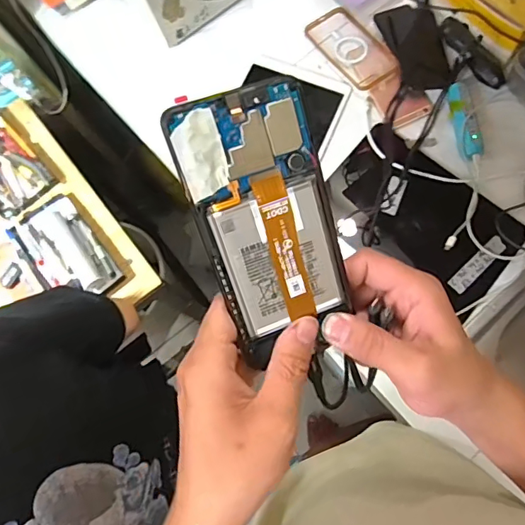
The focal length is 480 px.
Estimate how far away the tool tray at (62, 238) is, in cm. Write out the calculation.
Edges: (42, 205), (108, 293)
True size parallel to the image plane ≈ 18.1 cm
Size in pixels = √((108 − 42)² + (293 − 205)²) = 110 px
Distance = focal length × true size ÷ size in pixels = 480 × 18.1 ÷ 110 = 79.0 cm
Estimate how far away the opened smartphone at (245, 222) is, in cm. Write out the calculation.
Edges: (195, 99), (266, 368)
True size parallel to the image plane ≈ 15.3 cm
Size in pixels = √((266 − 195)² + (368 − 99)²) = 278 px
Distance = focal length × true size ÷ size in pixels = 480 × 15.3 ÷ 278 = 26.4 cm
